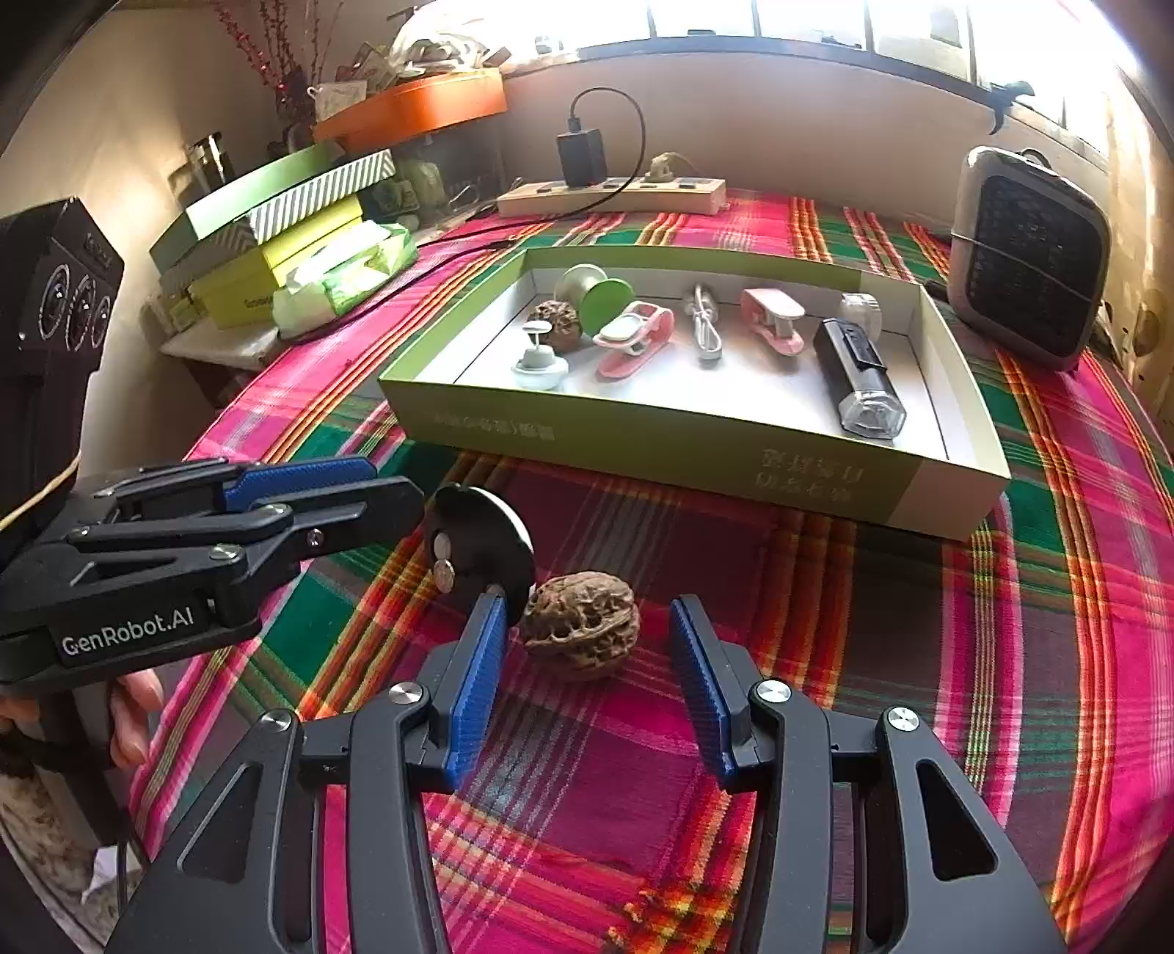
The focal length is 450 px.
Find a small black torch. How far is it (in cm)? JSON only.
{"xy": [858, 374], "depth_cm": 15.5}
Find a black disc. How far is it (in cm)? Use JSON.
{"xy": [481, 547], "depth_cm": 12.9}
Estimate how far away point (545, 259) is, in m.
0.26
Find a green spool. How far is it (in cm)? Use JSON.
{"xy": [596, 295], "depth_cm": 20.6}
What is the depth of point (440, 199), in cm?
49.7
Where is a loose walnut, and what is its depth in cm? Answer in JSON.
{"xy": [579, 635], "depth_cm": 10.7}
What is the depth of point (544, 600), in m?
0.11
